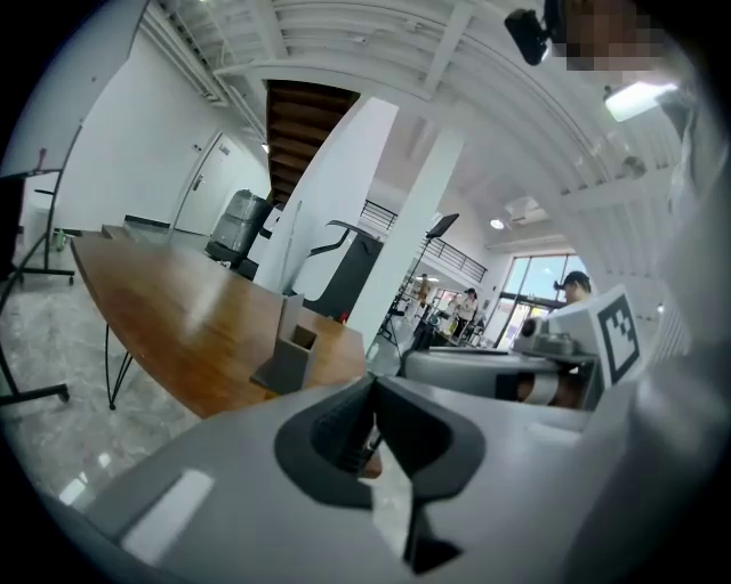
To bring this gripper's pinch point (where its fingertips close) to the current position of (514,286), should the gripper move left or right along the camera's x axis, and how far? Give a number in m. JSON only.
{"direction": "right", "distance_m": 6.040}

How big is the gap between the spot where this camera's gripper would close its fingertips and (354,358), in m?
0.420

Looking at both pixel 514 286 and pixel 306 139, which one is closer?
pixel 306 139

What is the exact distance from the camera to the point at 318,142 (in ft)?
6.136

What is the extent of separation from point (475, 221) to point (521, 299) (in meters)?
3.697

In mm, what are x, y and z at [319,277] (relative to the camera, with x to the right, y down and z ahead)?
(-435, -130, 1525)

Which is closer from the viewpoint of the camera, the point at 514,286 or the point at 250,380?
the point at 250,380

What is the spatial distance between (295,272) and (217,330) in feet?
5.060

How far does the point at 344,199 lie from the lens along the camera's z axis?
2368 millimetres

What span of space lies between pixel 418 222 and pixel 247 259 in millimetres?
1992

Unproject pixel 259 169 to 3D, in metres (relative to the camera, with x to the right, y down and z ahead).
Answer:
(-2.656, -3.046, 3.319)

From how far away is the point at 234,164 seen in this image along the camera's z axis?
8.435ft

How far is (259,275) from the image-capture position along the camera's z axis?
4.179ft

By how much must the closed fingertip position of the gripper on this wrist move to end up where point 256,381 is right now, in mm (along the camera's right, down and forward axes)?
(-192, 96, 129)

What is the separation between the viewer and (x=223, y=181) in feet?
8.377

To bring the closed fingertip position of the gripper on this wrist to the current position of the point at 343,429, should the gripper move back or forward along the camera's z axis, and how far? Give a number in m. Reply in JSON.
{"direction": "back", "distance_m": 0.036}

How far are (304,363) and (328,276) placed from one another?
1.325m

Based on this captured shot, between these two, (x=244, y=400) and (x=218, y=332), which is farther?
(x=218, y=332)

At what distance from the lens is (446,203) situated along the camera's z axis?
6165mm

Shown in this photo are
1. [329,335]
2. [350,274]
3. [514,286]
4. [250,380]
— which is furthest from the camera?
[514,286]

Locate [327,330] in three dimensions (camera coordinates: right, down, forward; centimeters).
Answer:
(-14.7, 14.0, 61.4)

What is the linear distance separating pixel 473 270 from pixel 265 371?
26.353ft

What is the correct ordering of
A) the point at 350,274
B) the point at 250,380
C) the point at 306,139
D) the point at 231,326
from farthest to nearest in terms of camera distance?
1. the point at 306,139
2. the point at 350,274
3. the point at 231,326
4. the point at 250,380

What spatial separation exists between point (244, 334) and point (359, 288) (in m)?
1.221

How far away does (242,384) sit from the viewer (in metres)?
0.217

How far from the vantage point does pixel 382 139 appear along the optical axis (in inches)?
100.29

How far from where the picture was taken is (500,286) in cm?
622.6
